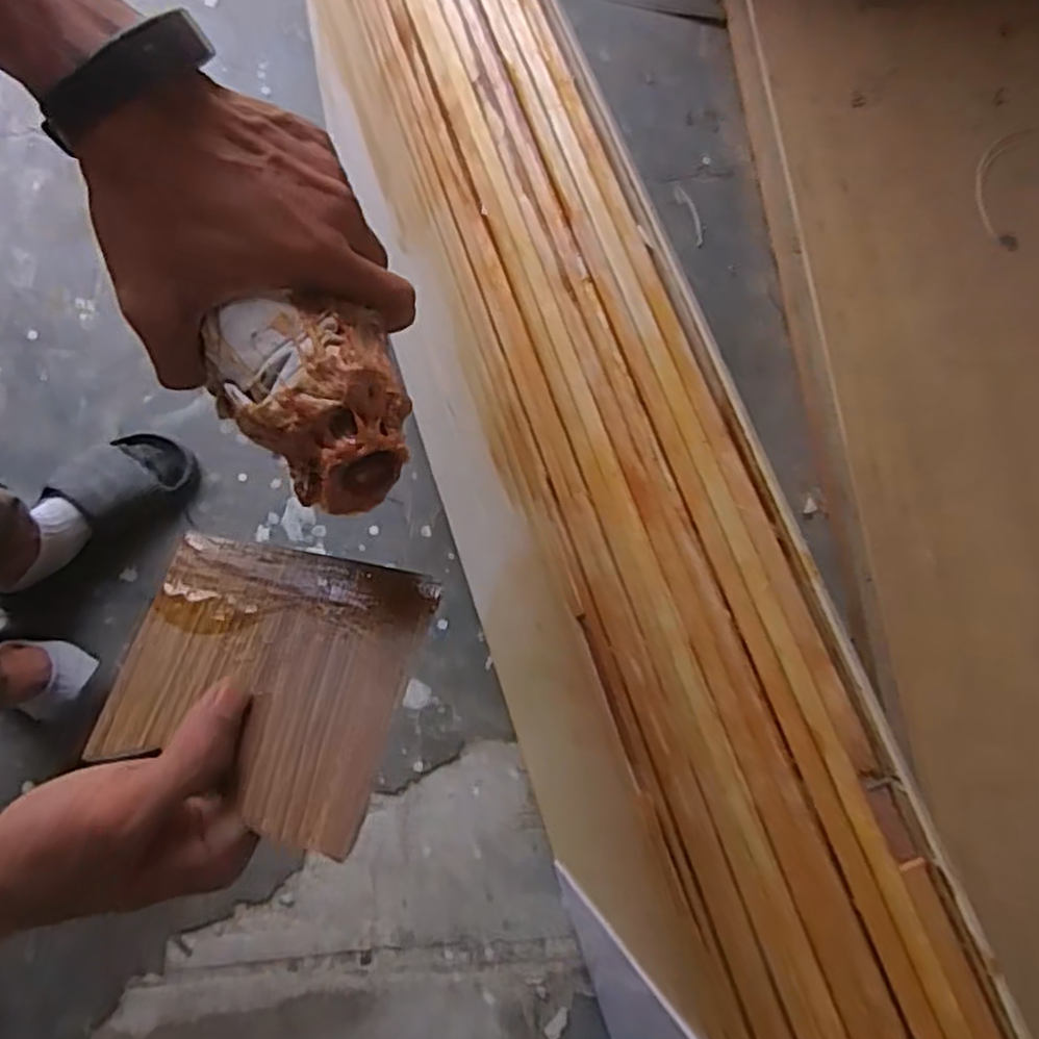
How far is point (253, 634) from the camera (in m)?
0.330
